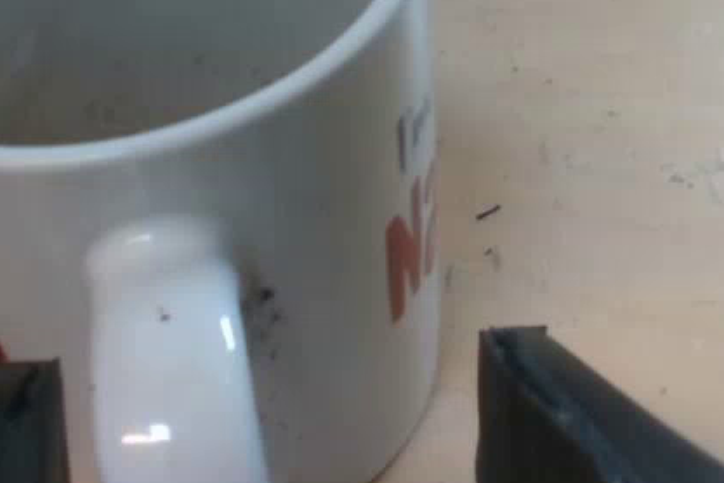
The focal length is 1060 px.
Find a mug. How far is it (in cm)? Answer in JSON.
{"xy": [125, 6], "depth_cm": 18.2}
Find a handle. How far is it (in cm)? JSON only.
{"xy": [186, 423], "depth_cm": 10.5}
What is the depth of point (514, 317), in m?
0.204
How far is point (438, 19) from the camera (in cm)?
26.8
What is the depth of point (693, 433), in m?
0.183
